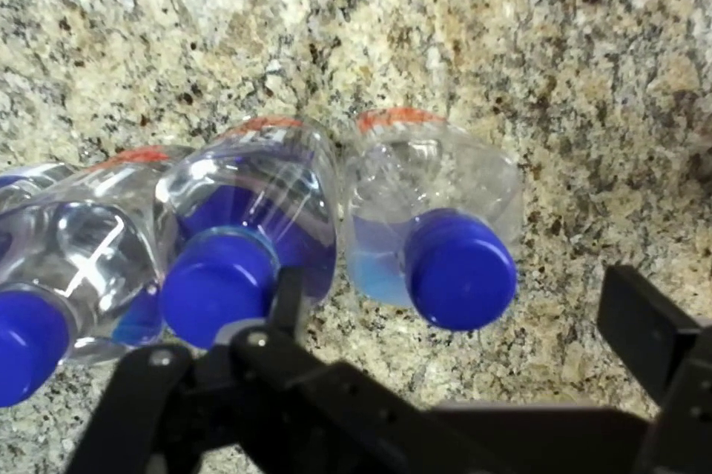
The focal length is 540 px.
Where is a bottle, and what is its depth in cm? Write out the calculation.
Location: (76, 251)
Edge pixels: (34, 199), (106, 359)
Apparent size = √((106 - 34)² + (359 - 199)²) = 175 px
Physical size ≈ 6.2 cm
Distance from the camera = focal length · physical size / apparent size = 540 · 6.2 / 175 = 19.1 cm
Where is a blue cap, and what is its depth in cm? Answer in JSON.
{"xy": [0, 346], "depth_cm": 14.8}
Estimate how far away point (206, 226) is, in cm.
16.9
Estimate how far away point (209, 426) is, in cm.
11.4
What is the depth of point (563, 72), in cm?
30.4
